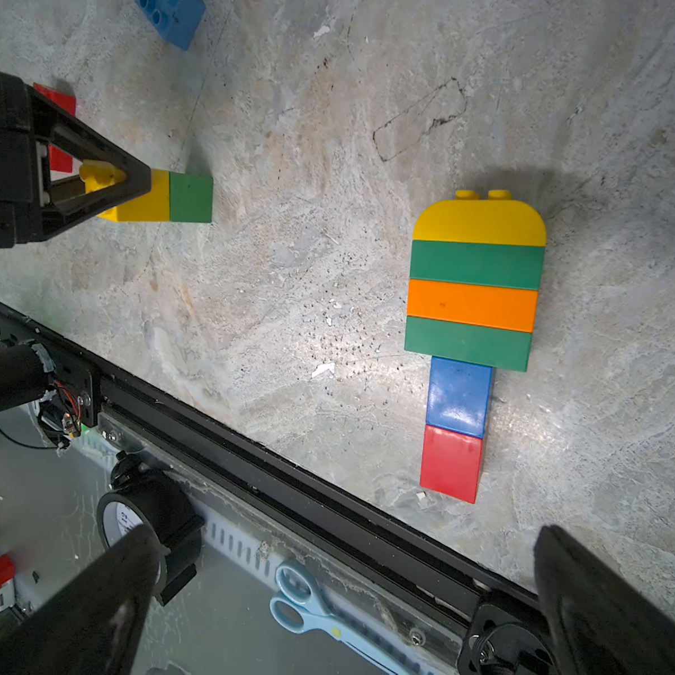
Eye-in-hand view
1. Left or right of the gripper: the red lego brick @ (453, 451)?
For the red lego brick @ (453, 451), it's right.
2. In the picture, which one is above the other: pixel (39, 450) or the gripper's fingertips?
In the picture, pixel (39, 450) is above the gripper's fingertips.
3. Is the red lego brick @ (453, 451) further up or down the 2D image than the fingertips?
In the 2D image, the red lego brick @ (453, 451) appears further up.
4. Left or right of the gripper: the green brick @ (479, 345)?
For the green brick @ (479, 345), it's right.
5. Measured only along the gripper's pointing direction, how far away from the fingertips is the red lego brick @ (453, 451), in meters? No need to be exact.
Around 0.10 meters to go.
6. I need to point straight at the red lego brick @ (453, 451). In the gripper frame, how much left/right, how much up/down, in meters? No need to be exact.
You'd move 0.06 meters right and 0.06 meters down.
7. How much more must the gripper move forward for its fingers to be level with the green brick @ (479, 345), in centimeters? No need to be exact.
Estimated 11 centimeters.
